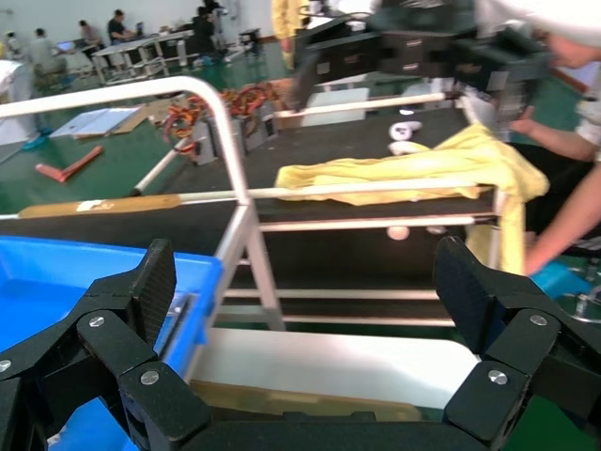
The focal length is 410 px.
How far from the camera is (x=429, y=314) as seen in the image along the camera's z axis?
52.99 inches

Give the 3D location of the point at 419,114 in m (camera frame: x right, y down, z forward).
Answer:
(0.444, -0.418, 1.563)

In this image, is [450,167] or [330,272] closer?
[450,167]

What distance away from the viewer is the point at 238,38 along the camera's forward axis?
216.16 inches

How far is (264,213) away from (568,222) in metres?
0.844

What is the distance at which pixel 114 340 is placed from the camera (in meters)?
0.096

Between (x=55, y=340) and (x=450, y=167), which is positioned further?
(x=450, y=167)

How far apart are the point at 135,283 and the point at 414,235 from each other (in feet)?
4.978

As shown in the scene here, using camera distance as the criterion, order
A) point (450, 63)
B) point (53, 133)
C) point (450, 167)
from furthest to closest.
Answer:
point (53, 133) → point (450, 167) → point (450, 63)

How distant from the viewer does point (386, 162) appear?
1.177 metres

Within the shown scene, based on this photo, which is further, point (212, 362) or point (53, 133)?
point (53, 133)

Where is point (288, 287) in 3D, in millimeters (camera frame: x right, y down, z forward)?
(-46, 229, 1519)

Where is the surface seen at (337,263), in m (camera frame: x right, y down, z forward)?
(0.137, 0.143, 1.545)

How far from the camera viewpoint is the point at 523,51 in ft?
0.786

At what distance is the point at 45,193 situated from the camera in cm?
327.2

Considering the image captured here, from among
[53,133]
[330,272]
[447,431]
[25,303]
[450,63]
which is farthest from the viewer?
[53,133]

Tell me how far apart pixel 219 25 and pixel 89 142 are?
2.414m

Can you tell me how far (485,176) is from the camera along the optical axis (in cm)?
105.3

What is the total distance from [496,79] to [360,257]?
1324 mm

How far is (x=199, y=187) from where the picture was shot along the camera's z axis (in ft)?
4.484

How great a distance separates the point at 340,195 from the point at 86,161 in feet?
11.005

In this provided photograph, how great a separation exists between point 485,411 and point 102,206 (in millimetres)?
893

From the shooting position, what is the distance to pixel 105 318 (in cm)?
10.5
